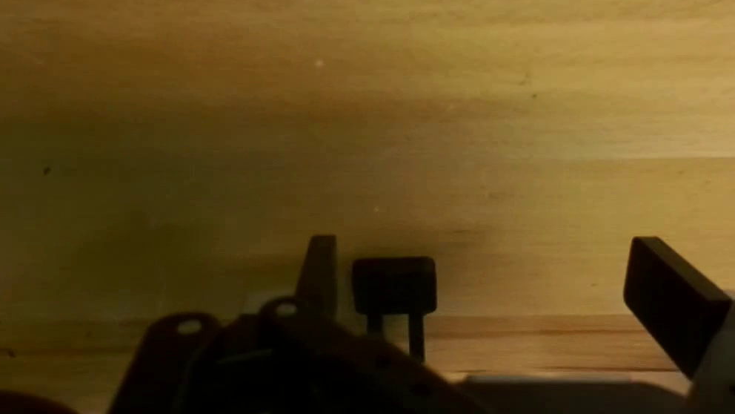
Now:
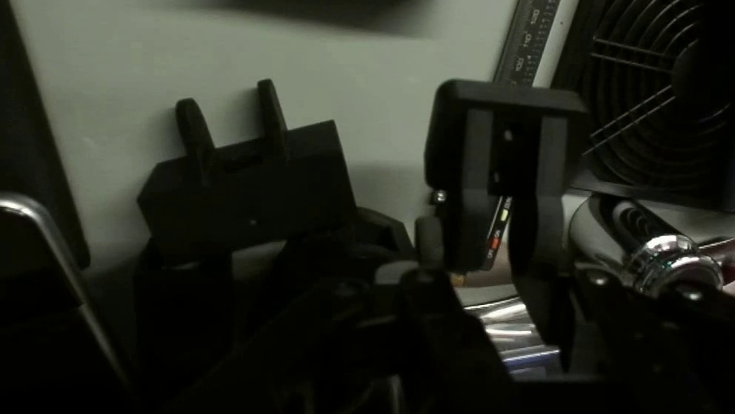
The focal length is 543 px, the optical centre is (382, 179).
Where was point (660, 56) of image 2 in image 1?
out of view
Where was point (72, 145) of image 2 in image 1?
out of view
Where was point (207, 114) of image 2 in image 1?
out of view
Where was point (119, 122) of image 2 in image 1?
out of view
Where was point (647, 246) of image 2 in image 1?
out of view
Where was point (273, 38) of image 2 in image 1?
out of view
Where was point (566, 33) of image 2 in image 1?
out of view
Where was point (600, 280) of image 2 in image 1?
on the gripper
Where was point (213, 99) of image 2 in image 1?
out of view
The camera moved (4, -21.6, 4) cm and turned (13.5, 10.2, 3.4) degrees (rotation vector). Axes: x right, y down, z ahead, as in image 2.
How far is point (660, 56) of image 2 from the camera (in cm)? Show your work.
Match in image 1: out of view, so can't triangulate
Depth ~ 23.2 cm
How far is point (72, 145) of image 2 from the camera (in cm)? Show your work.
Match in image 1: out of view, so can't triangulate
Depth ~ 21.2 cm
